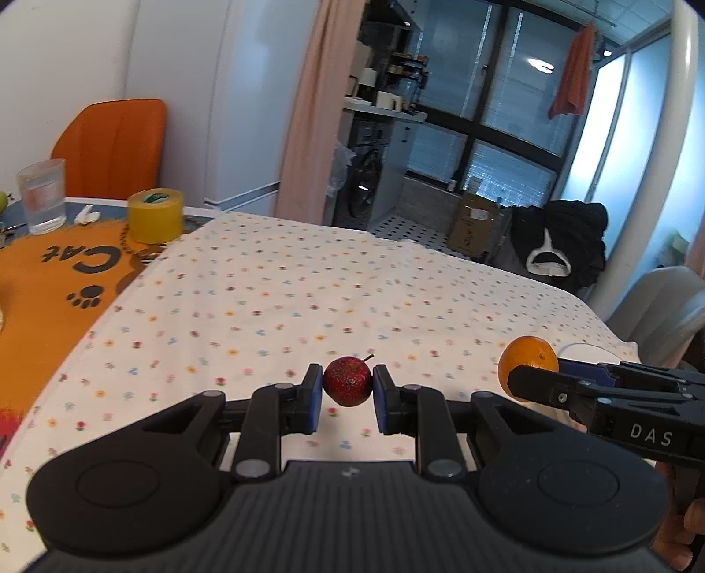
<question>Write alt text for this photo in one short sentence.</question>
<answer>Black grippers reach over a table with a patterned cover in a room with tall windows.</answer>
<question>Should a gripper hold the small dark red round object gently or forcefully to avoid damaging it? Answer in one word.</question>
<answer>Gently</answer>
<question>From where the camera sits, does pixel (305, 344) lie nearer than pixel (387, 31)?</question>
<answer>yep</answer>
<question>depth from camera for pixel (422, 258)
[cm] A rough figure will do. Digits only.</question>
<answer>48</answer>
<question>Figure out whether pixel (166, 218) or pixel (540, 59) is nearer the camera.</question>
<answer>pixel (166, 218)</answer>
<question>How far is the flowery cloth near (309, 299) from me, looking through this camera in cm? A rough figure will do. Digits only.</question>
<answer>34</answer>
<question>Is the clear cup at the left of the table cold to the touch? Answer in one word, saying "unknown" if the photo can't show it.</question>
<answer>Unknown</answer>
